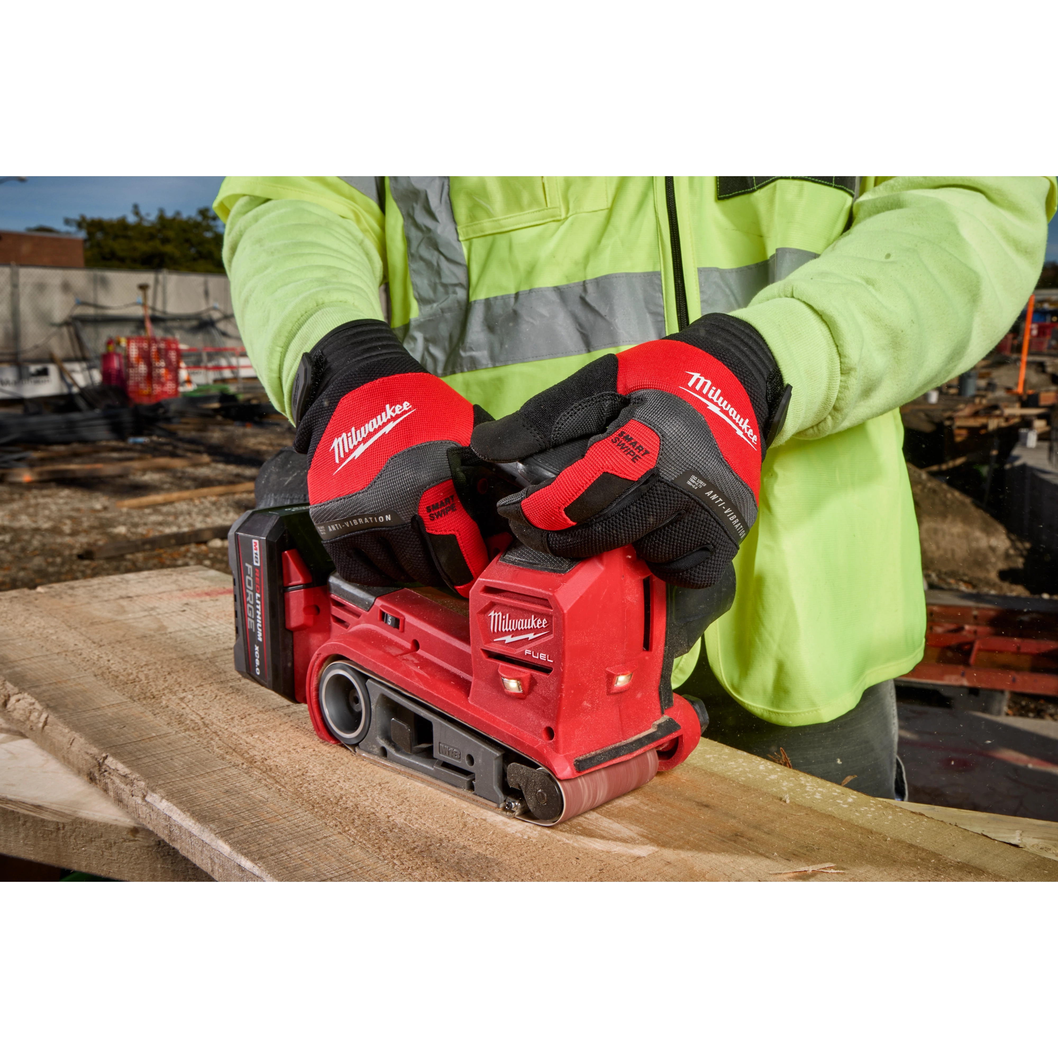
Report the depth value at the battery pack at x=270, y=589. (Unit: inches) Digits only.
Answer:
36.7
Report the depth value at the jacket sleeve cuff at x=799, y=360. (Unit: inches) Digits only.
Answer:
29.0
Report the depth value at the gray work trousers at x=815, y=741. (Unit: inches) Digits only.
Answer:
35.6
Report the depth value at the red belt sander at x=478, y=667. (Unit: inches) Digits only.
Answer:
31.2
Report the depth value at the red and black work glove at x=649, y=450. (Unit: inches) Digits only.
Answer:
26.6
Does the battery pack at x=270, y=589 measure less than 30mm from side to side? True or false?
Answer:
False
